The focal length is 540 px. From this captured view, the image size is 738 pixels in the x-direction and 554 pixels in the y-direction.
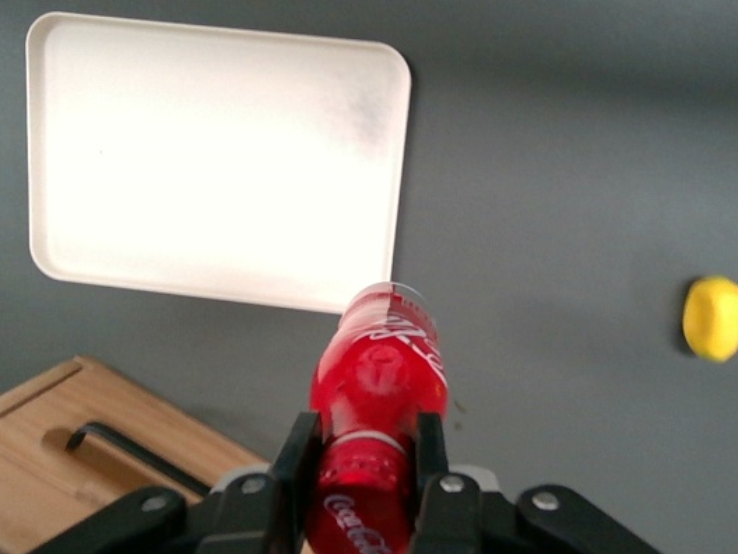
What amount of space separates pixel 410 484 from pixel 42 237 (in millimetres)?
581

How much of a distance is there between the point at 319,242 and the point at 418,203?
4.30 inches

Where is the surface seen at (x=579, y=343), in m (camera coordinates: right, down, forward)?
(0.220, 0.069, 0.555)

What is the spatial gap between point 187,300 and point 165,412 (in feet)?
0.412

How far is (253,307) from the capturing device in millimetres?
580

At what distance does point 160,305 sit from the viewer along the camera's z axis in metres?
0.589

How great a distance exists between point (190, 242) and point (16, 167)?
19.8 centimetres

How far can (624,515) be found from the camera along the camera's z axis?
593mm

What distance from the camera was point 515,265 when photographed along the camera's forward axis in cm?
54.4

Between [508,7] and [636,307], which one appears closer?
[508,7]

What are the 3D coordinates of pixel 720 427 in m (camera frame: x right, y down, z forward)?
(0.376, 0.161, 0.561)

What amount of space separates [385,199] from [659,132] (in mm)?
275

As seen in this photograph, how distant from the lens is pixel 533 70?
1.649 feet

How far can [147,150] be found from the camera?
553 millimetres

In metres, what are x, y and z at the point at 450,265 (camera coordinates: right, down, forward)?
(0.084, -0.012, 0.551)

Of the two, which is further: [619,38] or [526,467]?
[526,467]

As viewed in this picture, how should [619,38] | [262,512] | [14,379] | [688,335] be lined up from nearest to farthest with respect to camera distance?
[262,512] → [619,38] → [688,335] → [14,379]

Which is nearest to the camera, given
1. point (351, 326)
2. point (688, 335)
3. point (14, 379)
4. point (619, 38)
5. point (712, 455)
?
point (351, 326)

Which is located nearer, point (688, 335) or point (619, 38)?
point (619, 38)

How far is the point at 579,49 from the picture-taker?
1.623 ft

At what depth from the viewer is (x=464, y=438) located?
590 mm

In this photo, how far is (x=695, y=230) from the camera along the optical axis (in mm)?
520

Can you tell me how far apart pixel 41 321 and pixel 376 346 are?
1.800 feet
